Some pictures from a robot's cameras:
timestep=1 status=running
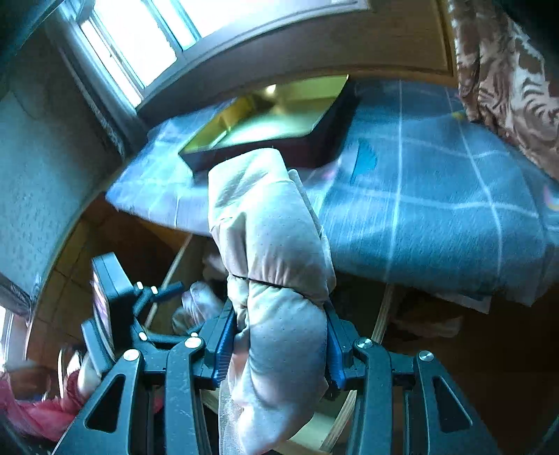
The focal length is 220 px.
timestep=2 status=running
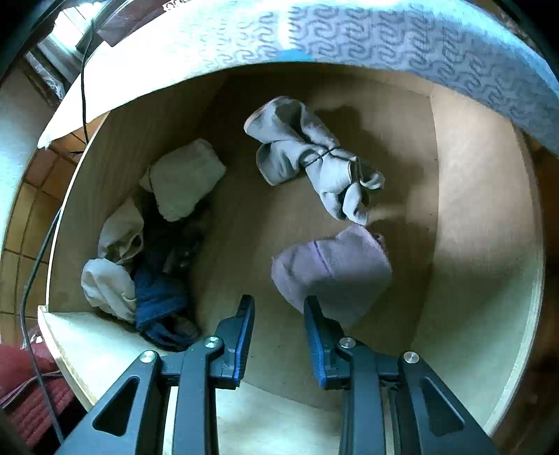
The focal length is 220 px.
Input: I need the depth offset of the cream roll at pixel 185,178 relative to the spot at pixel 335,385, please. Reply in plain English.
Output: How much farther the cream roll at pixel 185,178 is than the spot at pixel 335,385 from the camera: 11.9 centimeters.
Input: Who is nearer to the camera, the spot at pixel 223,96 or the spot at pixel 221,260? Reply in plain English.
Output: In the depth comparison of the spot at pixel 223,96 and the spot at pixel 221,260, the closer one is the spot at pixel 221,260.
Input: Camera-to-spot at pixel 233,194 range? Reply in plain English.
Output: From the viewpoint of this photo, the spot at pixel 233,194 is 19.9 centimeters away.
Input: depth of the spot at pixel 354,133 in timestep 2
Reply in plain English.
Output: The spot at pixel 354,133 in timestep 2 has a depth from the camera of 18.3 centimeters.
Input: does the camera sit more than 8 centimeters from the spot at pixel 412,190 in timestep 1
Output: Yes.
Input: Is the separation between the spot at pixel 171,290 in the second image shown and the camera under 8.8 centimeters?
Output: No.
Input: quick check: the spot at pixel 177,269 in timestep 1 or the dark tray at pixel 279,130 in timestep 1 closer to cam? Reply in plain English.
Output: In the comparison between the spot at pixel 177,269 in timestep 1 and the dark tray at pixel 279,130 in timestep 1, the closer to the camera is the spot at pixel 177,269 in timestep 1.
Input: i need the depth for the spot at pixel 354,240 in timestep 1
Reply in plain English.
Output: As far as I can tell, the spot at pixel 354,240 in timestep 1 is 17.8 centimeters from the camera.
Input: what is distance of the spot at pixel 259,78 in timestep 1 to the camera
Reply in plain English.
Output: In camera coordinates, the spot at pixel 259,78 in timestep 1 has a depth of 50.2 centimeters.
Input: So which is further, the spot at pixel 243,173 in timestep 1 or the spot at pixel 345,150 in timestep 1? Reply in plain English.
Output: Between the spot at pixel 243,173 in timestep 1 and the spot at pixel 345,150 in timestep 1, the greater distance from the camera belongs to the spot at pixel 345,150 in timestep 1.
